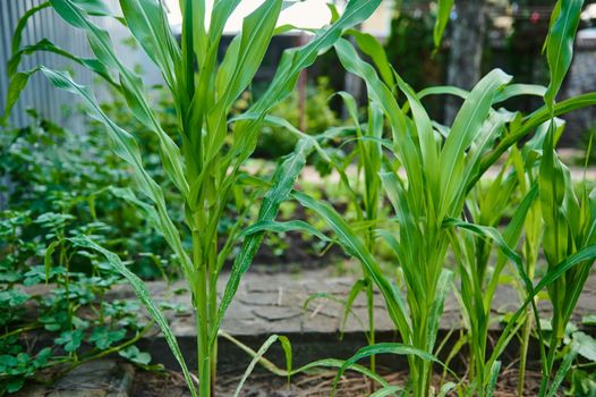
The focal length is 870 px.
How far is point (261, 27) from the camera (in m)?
1.802
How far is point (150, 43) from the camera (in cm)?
179.5
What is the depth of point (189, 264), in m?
1.840
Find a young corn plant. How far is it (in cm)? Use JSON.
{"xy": [365, 192], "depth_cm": 205.9}
